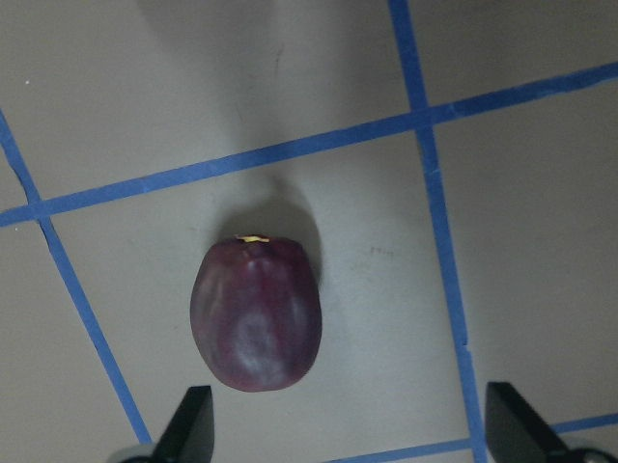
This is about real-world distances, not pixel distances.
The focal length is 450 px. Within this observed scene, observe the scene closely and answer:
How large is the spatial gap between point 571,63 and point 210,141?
20.2cm

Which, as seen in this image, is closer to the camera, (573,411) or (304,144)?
(304,144)

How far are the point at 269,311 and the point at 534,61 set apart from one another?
0.637 ft

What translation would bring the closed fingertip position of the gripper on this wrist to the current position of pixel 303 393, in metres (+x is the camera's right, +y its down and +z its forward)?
(-0.018, 0.056, 0.157)

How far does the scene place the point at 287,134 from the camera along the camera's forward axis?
0.26 metres

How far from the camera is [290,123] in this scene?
0.26m

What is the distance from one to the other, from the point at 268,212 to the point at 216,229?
35mm

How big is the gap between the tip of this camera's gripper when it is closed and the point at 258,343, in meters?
0.08

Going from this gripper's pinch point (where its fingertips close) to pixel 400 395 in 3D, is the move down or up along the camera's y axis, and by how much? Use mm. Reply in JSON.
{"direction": "down", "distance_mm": 57}

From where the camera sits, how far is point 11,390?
324mm

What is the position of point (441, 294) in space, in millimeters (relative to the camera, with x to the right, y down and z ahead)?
(84, 40, 288)

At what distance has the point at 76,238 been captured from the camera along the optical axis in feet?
0.93

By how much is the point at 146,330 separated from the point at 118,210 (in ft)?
0.28

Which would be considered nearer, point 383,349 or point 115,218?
point 115,218

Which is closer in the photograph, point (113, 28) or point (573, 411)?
point (113, 28)

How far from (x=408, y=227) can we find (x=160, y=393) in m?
0.21

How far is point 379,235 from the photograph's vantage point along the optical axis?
0.28 metres

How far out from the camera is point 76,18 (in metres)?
0.24

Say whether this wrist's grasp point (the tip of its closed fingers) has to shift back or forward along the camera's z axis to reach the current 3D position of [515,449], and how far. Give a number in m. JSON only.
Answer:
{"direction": "back", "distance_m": 0.037}

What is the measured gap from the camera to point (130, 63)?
247 millimetres

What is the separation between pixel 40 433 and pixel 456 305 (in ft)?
1.05

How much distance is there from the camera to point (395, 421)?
1.058 ft

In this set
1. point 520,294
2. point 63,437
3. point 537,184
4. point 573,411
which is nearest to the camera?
point 537,184

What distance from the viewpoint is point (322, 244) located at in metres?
0.28

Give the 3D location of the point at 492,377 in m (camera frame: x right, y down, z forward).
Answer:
(0.125, 0.099, 0.307)

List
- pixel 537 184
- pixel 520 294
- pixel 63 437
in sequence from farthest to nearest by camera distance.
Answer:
pixel 63 437
pixel 520 294
pixel 537 184

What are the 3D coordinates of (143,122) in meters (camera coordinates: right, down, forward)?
(-0.097, -0.064, 0.258)
